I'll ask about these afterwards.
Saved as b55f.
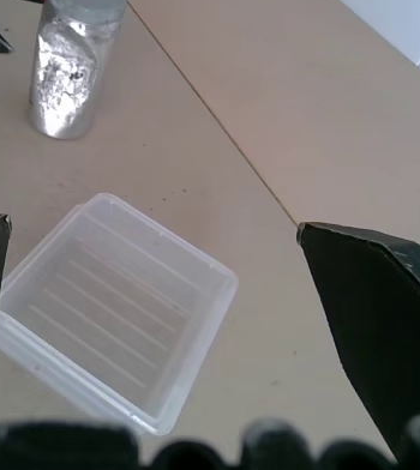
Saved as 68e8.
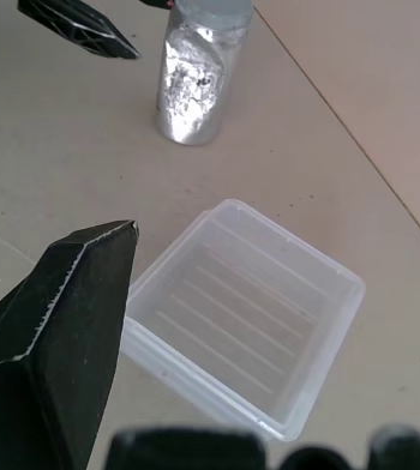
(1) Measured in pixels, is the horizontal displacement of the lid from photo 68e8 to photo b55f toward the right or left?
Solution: Left.
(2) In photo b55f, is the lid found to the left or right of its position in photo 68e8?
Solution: Left.
